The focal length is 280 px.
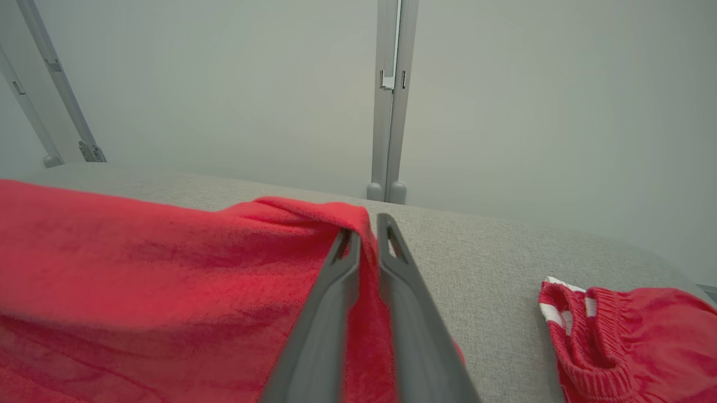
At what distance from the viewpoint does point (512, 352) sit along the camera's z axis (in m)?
0.210

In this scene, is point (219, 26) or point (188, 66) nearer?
point (219, 26)

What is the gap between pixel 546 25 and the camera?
0.466m

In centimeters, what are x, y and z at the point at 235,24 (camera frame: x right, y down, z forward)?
(-26.3, -38.0, 58.4)

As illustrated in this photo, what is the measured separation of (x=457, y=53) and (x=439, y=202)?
0.332m

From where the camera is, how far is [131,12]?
62.6 cm

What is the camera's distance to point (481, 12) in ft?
1.579

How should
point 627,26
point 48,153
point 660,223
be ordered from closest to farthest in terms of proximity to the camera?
point 627,26, point 660,223, point 48,153

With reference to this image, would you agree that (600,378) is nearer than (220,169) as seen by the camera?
Yes

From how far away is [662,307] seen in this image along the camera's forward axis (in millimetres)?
209

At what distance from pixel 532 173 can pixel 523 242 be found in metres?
0.340

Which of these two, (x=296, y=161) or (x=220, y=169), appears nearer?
(x=296, y=161)

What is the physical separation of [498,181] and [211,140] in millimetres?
740

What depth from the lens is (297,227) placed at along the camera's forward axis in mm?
114

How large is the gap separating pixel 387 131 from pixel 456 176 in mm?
192

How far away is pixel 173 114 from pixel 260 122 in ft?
0.885

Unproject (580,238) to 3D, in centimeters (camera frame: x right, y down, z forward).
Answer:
(28.7, 4.7, 35.5)

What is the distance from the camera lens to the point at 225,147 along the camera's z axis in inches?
29.73

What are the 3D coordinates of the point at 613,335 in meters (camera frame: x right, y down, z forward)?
(0.181, 0.095, 0.190)

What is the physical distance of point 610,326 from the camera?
196mm

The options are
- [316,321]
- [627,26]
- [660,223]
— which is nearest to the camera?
[316,321]

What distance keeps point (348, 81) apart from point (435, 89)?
0.596ft

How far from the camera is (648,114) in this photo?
0.490 m
